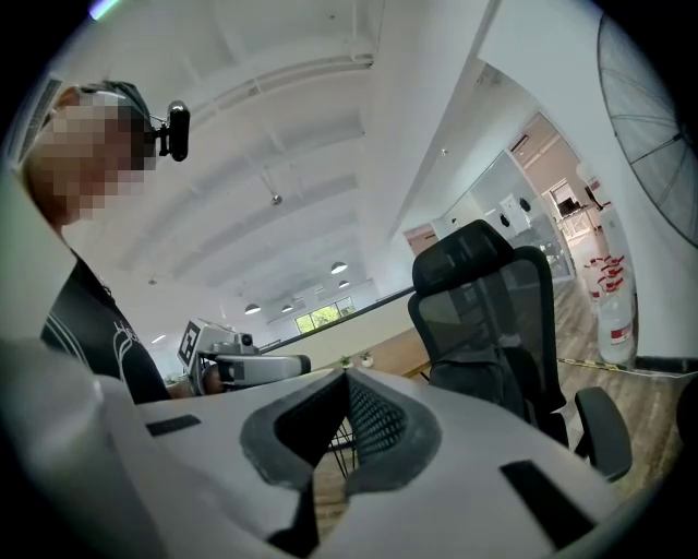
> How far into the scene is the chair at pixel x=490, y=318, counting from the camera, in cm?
44.7 centimeters
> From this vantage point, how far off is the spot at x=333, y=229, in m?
4.448 meters
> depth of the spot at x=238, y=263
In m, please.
3.918 meters
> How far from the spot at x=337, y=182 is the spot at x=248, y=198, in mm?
1761 millimeters
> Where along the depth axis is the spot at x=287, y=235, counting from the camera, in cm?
391.3 centimeters
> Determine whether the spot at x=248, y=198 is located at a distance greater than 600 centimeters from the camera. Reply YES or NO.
NO
